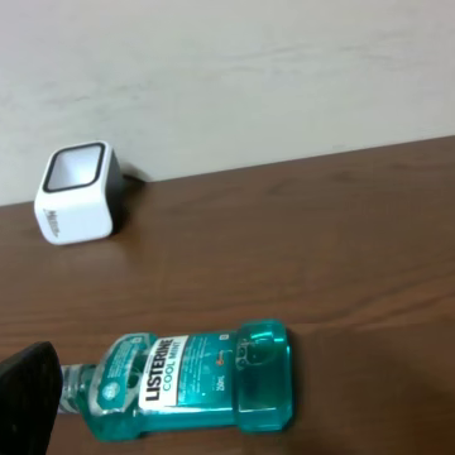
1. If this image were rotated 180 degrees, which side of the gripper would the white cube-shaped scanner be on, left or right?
Right
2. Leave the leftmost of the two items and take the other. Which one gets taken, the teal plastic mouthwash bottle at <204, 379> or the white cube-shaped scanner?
The teal plastic mouthwash bottle
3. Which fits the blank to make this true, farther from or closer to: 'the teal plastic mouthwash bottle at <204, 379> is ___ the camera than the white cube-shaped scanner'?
Closer to
